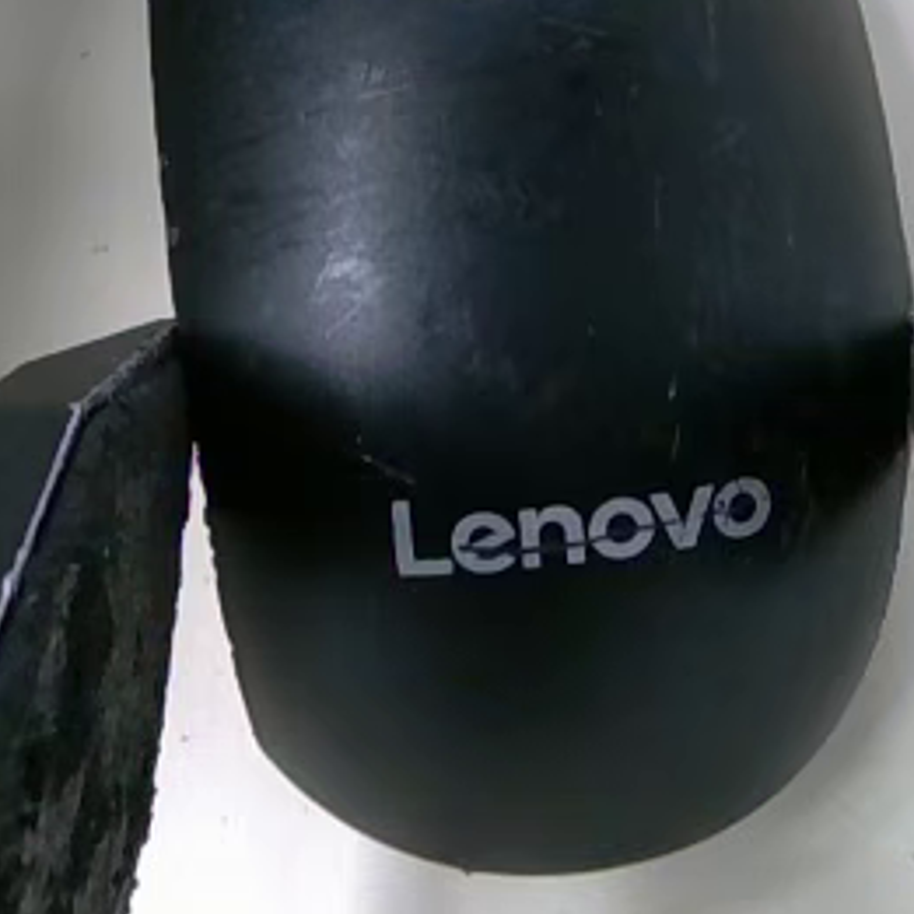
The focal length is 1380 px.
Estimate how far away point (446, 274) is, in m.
0.09
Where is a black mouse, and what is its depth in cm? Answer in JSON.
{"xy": [537, 250], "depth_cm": 8.9}
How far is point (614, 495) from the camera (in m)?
0.09
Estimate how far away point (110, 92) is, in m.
0.13
